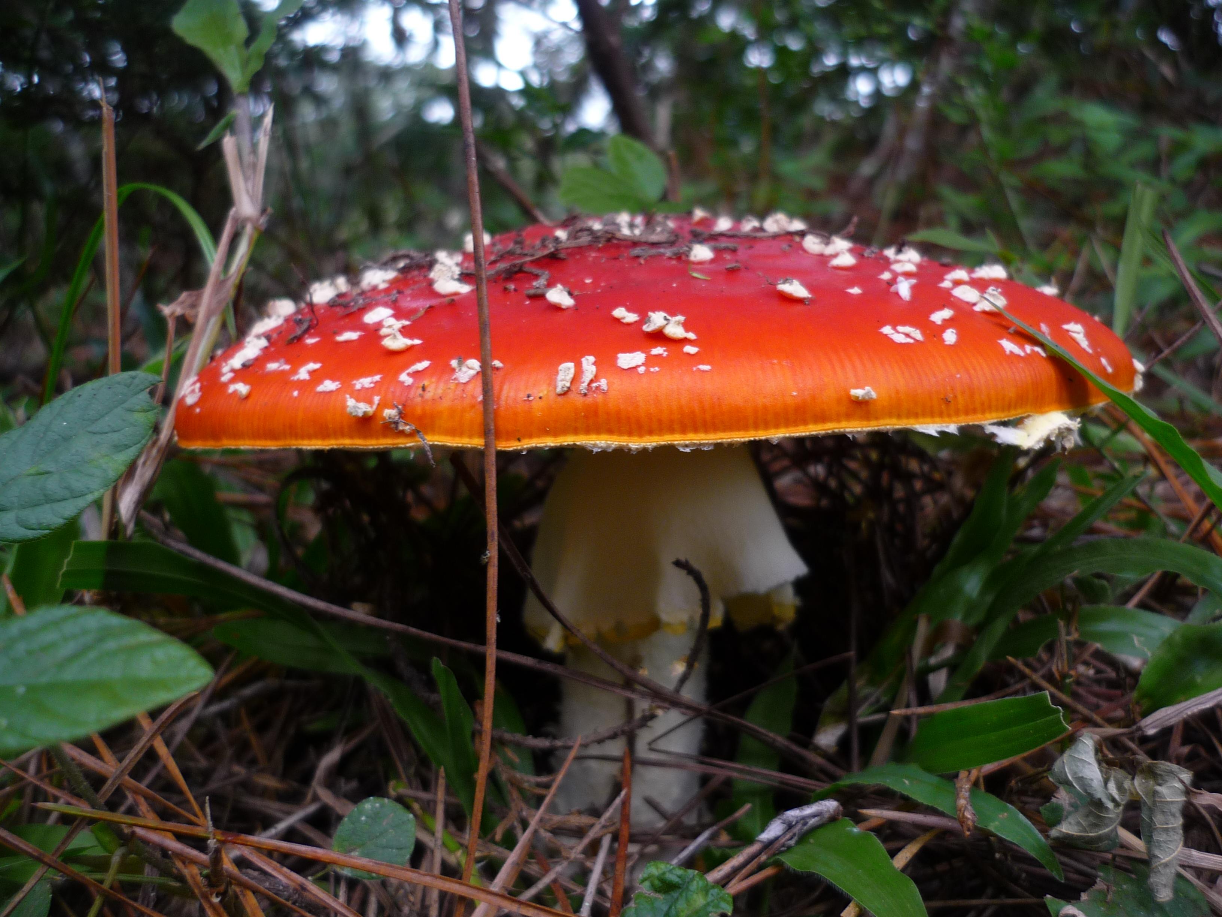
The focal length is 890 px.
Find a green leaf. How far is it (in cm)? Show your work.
Location: (944, 801)
Opposite edges: (851, 774), (1058, 865)
Size in the image = √((1058 - 851)² + (865 - 774)²) = 226 px
True size ≈ 3.2 cm
Depth = focal length · true size / size in the image = 890 · 3.2 / 226 = 12.6 cm
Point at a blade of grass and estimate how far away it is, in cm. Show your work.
Location: (87, 267)
Opposite edges: (43, 401), (180, 196)
Size in the image = √((180 - 43)² + (401 - 196)²) = 247 px
True size ≈ 4.8 cm
Depth = focal length · true size / size in the image = 890 · 4.8 / 247 = 17.3 cm
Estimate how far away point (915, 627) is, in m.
0.160
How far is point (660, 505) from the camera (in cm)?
16.1
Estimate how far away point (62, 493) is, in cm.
10.9
